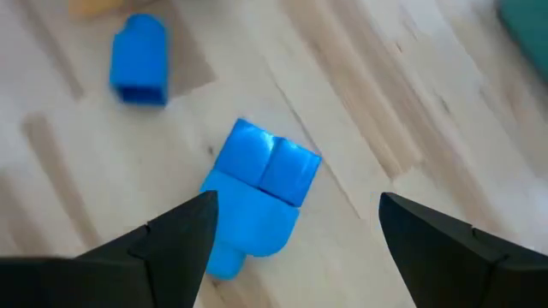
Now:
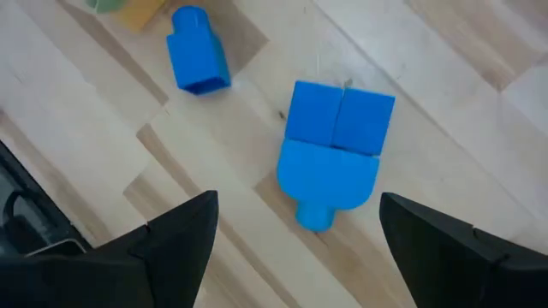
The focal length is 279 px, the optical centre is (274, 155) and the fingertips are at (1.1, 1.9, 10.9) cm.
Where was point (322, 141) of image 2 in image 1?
[251, 181]
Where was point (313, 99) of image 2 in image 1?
[251, 140]
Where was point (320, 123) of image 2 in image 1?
[253, 163]
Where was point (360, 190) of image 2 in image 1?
[276, 238]
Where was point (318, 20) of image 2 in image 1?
[265, 78]
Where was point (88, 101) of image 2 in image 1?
out of view
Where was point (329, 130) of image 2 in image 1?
[259, 172]
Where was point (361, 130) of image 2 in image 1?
[289, 179]
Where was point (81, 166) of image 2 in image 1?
out of view
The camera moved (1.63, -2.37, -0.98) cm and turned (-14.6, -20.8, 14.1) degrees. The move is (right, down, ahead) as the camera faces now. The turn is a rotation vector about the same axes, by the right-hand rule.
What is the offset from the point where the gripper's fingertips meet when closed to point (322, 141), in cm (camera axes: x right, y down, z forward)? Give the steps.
Match in image 1: (251, 181)
Lens distortion: small
Corrected for the turn = (251, 181) rotated by (14.6, 20.8, -14.1) degrees = (353, 101)
Parallax in y = 101 − 141 = -40 px
Pixels from centre = 101 − 155 = -54 px
Depth = (focal length × move down − pixels from centre × move ahead) ÷ parallax = (279 × (-2.37) − (-54) × (-0.98)) ÷ (-40) = (-661.23 − 52.92) ÷ (-40) = -714.15 ÷ (-40) = 17.9 cm
Right of the camera = (x − centre x) × depth ÷ focal length = (322 − 274) × 17.9 ÷ 279 = 3.1 cm
Down from the camera = (y − centre y) × depth ÷ focal length = (141 − 155) × 17.9 ÷ 279 = -0.9 cm
From the fingertips = (right, down, depth) − fingertips = (3.1, -0.9, 17.9) − (1.1, 1.9, 10.9) = (2.0, -2.8, 7.0) cm
Between the fingers? no
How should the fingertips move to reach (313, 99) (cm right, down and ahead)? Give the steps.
Match in image 1: (251, 140)
Lens distortion: small
Corrected for the turn = (251, 140) rotated by (14.6, 20.8, -14.1) degrees = (343, 58)
Parallax in y = 58 − 99 = -41 px
Pixels from centre = 58 − 155 = -97 px
Depth = (focal length × move down − pixels from centre × move ahead) ÷ parallax = (279 × (-2.37) − (-97) × (-0.98)) ÷ (-41) = (-661.23 − 95.06) ÷ (-41) = -756.29 ÷ (-41) = 18.4 cm
Right of the camera = (x − centre x) × depth ÷ focal length = (313 − 274) × 18.4 ÷ 279 = 2.6 cm
Down from the camera = (y − centre y) × depth ÷ focal length = (99 − 155) × 18.4 ÷ 279 = -3.7 cm
From the fingertips = (right, down, depth) − fingertips = (2.6, -3.7, 18.4) − (1.1, 1.9, 10.9) = (1.5, -5.6, 7.5) cm
Between the fingers? no
